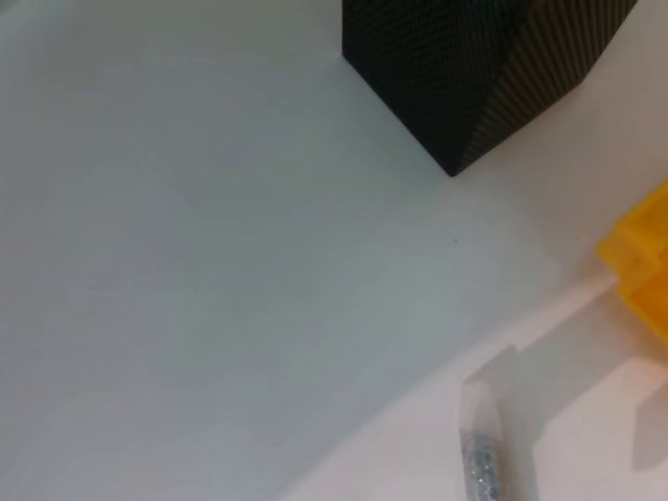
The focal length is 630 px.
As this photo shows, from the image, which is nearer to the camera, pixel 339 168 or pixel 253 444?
pixel 253 444

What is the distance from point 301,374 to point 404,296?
0.156 feet

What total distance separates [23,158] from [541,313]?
0.209 m

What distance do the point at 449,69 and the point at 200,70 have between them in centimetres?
11.3

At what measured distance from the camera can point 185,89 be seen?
0.260m

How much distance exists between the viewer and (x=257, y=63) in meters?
0.264

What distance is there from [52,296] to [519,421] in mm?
175

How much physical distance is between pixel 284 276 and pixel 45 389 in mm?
94

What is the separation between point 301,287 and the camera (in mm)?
237

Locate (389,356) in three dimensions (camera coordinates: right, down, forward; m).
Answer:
(0.018, 0.038, 0.230)

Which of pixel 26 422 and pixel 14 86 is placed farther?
pixel 14 86

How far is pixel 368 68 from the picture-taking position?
248 mm

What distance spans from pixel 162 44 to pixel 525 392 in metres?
0.200

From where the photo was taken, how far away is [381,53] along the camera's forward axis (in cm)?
23.0

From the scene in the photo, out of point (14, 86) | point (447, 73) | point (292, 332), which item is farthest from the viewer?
point (14, 86)

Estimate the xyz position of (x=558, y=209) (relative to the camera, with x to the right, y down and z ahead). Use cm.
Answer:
(8.4, -1.6, 24.5)

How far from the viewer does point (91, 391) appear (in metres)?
0.227

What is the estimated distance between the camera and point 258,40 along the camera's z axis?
0.874 ft

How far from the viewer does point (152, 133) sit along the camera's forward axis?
0.255 meters

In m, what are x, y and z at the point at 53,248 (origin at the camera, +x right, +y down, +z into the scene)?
(-0.109, -0.001, 0.242)

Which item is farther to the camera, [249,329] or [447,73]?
[249,329]

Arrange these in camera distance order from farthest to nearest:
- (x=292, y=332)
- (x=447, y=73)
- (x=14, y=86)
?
(x=14, y=86) → (x=292, y=332) → (x=447, y=73)

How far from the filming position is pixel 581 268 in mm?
238
